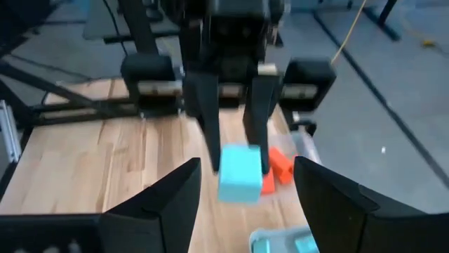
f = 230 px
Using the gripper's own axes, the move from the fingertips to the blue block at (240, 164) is 0.2 centimeters left, 2.4 centimeters down and 4.5 centimeters forward.
